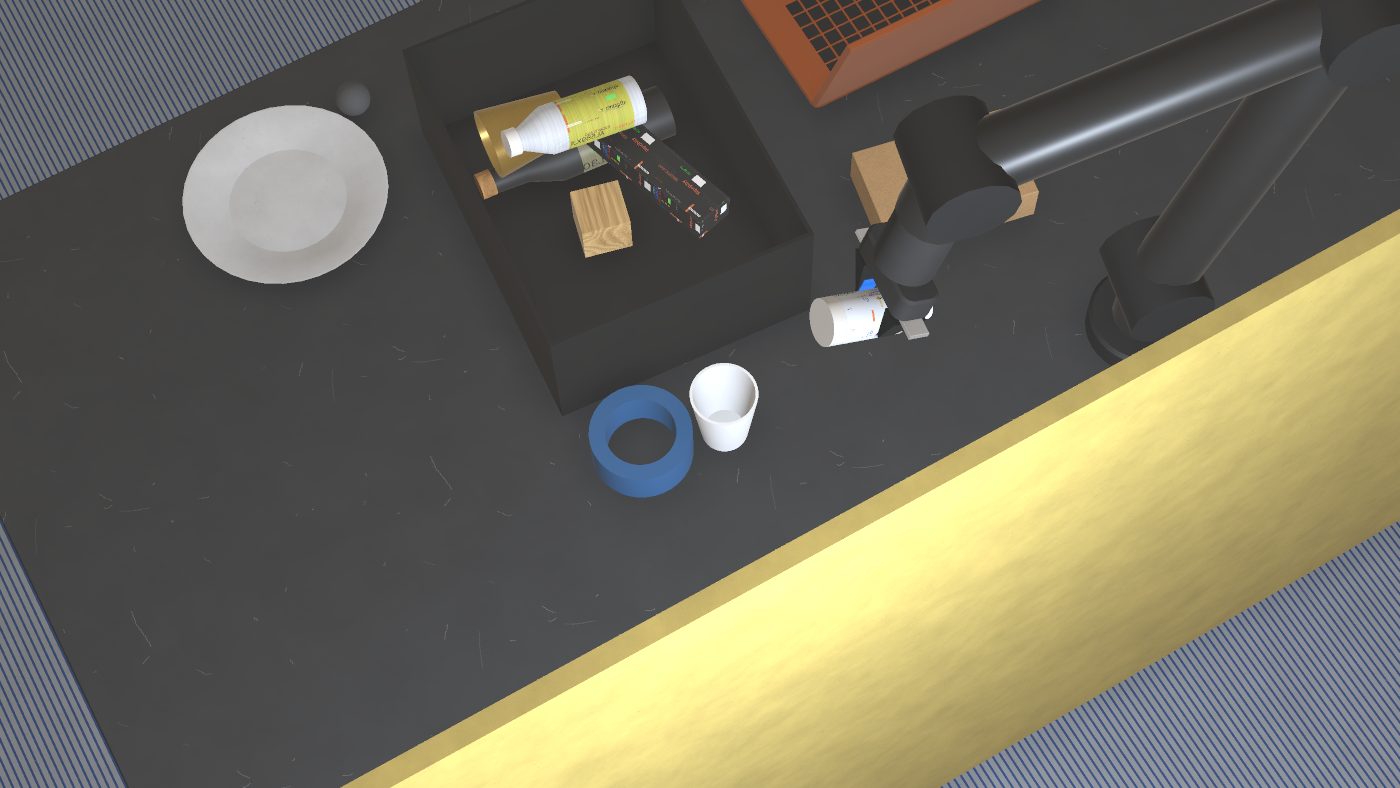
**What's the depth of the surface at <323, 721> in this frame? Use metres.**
It's 2.29 m away.

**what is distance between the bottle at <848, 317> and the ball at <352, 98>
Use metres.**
Around 0.70 m, point to point.

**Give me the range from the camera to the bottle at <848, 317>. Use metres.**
2.21 m from the camera.

